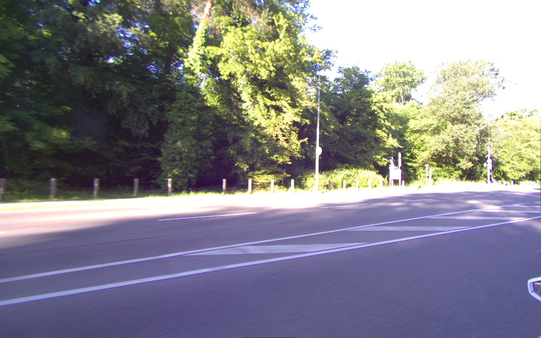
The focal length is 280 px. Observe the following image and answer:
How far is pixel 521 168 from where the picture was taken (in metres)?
47.4

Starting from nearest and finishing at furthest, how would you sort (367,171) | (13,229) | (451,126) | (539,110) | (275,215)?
(13,229) < (275,215) < (367,171) < (451,126) < (539,110)

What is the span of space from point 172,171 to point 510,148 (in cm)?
4979

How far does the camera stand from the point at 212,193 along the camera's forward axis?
53.5 feet

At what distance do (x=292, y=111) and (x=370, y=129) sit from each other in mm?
14317

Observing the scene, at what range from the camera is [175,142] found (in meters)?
15.8

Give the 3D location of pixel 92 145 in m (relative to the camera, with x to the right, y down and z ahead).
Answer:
(-10.82, -1.50, 16.64)

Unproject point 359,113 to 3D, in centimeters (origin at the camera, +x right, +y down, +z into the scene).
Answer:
(914, -578, 2918)

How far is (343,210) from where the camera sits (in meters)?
10.2

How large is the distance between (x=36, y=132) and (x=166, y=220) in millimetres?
10266

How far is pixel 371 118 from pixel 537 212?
24049 mm

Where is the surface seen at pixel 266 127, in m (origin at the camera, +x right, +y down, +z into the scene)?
(-0.44, -2.99, 19.77)

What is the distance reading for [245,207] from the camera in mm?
10028

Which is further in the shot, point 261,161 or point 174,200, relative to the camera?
point 261,161

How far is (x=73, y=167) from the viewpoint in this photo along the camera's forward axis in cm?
1608

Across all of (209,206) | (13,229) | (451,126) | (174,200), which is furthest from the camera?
(451,126)

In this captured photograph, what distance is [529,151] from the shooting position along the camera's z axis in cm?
4358

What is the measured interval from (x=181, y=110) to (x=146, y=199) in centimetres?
674

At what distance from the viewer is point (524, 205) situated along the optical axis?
13.5 metres

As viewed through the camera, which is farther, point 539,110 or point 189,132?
point 539,110

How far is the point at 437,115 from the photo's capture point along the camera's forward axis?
36110 mm

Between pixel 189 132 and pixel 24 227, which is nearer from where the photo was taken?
pixel 24 227

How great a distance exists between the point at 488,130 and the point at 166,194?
37.8 meters
